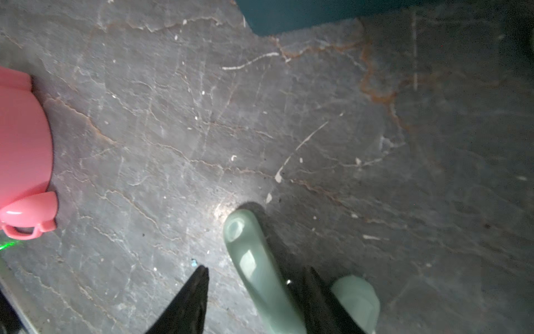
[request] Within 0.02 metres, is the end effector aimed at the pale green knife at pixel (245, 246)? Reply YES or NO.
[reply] YES.
